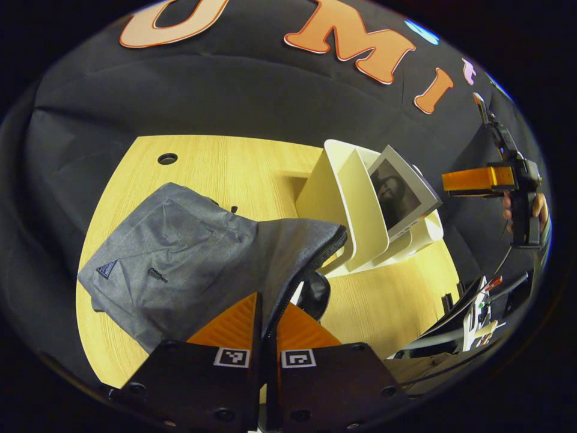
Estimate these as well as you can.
- Camera distance of the table near (216, 168)?
- About 0.463 metres
- Pixel (333, 263) is it farther from camera than pixel (395, 310)? Write 1 for yes and 0 for no.
- 0
- Pixel (233, 194) and pixel (267, 134): which is further from the camera?
- Pixel (267, 134)
- Can you see whether pixel (149, 263) or pixel (149, 112) is farther from the camera?
- Pixel (149, 112)
- distance camera pixel (114, 265)
- About 0.200 metres
- Say how far pixel (149, 263) is from the table near (216, 168).
- About 0.324 metres
